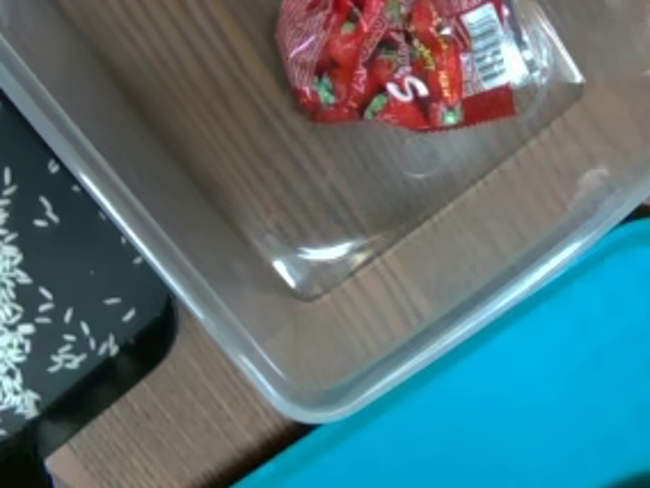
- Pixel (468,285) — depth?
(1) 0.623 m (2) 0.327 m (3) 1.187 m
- 2
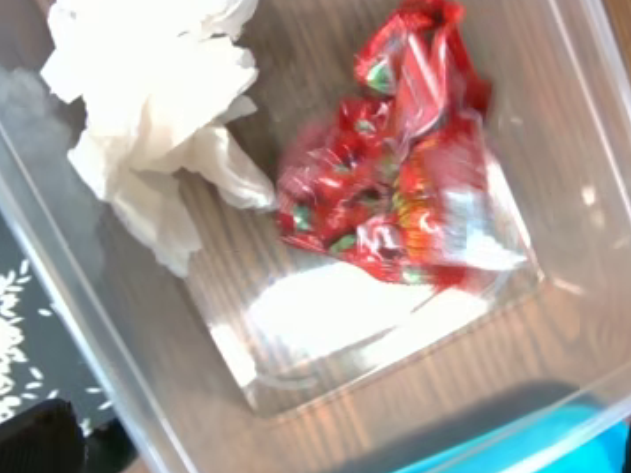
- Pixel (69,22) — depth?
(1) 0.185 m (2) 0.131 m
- 1
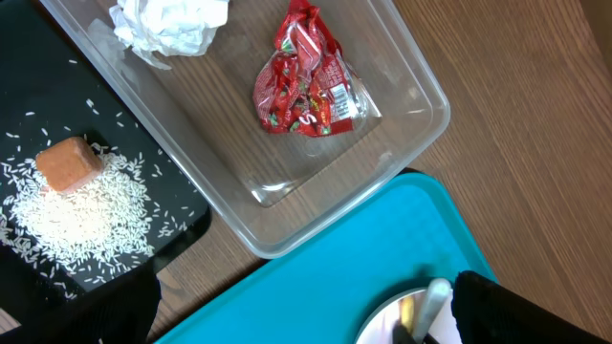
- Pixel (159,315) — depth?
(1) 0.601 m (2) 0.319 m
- 2
